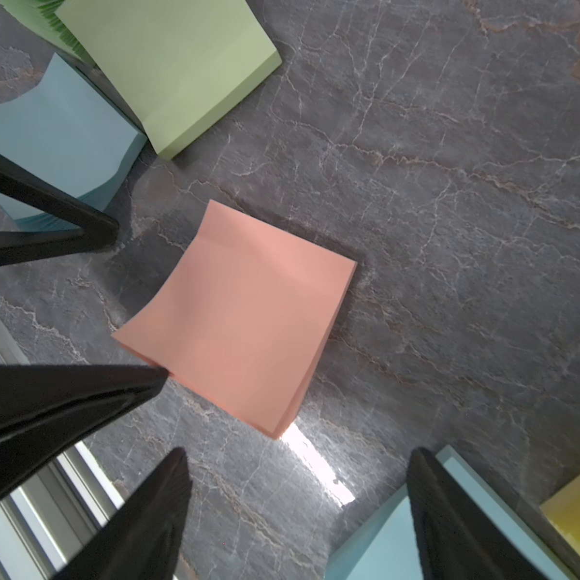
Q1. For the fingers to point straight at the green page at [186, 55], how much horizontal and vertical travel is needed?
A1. The in-plane displacement between the gripper axis and the green page at [186, 55] amounts to 0.057 m left and 0.110 m up.

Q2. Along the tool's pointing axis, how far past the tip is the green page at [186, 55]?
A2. In the gripper's forward direction, the gap from the tips to the green page at [186, 55] measures 0.131 m.

